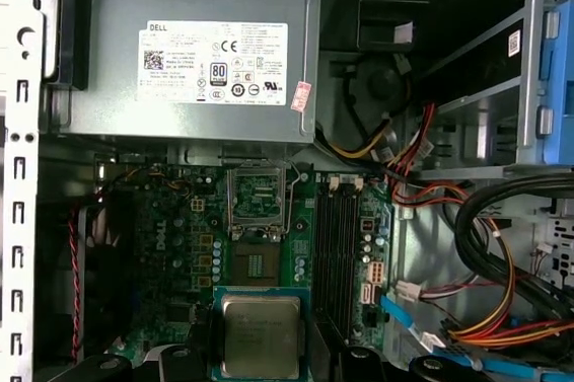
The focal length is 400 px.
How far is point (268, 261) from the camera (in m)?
0.353
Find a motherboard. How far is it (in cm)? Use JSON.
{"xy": [180, 250], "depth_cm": 35.5}
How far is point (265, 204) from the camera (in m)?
0.352
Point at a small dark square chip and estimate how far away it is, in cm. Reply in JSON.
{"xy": [256, 268], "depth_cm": 35.4}
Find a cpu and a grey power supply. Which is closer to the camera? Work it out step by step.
Cpu: at (260, 334), depth ≈ 15.6 cm
Grey power supply: at (198, 58), depth ≈ 20.9 cm
Depths: 15.6 < 20.9
Closer to the camera: cpu
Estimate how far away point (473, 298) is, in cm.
37.0
